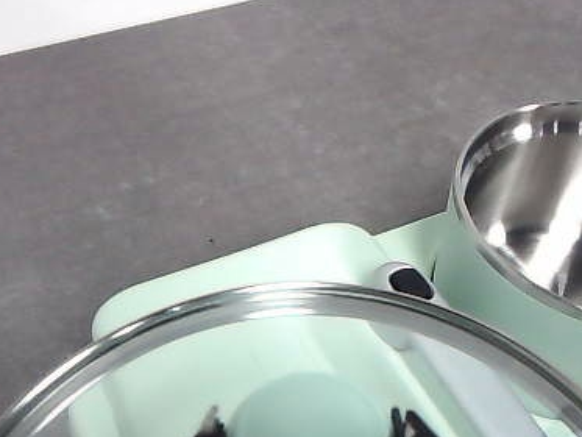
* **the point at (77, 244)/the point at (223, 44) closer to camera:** the point at (77, 244)
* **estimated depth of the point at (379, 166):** 579 mm
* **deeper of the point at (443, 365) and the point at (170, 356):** the point at (443, 365)
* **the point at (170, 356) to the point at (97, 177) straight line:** 385 mm
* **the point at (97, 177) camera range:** 561 mm
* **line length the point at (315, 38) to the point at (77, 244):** 323 mm
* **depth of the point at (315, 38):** 702 mm
